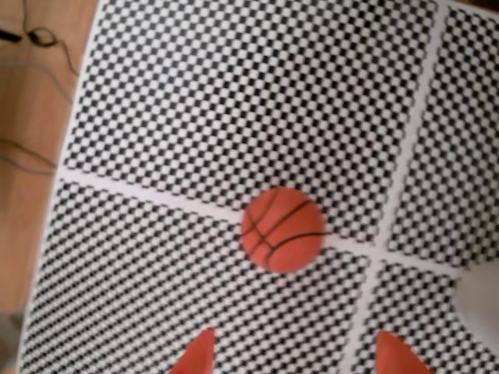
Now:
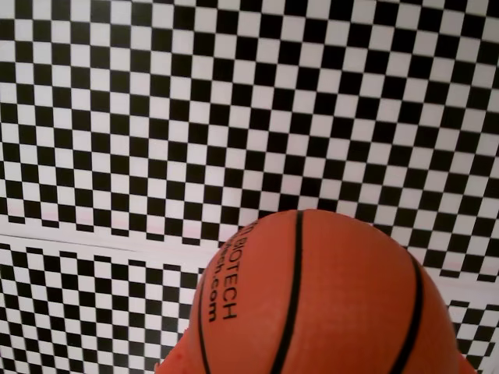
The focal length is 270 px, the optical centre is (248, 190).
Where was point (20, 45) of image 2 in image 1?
[173, 103]
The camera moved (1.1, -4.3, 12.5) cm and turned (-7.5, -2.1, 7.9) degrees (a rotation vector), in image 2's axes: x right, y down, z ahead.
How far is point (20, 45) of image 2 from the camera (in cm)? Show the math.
Match in image 1: (173, 103)
Lens distortion: small
Corrected for the turn = (173, 103) rotated by (7.5, 2.1, -7.9) degrees = (166, 75)
Disparity in x = 166 - 20 = 146 px
Pixels from centre = 166 - 248 = -82 px
Depth = (focal length * move right - pixels from centre * move ahead) / disparity = (270 * 1.1 - (-82) * 12.5) / 146 = (297 - (-1025)) / 146 = 1322 / 146 = 9.1 cm
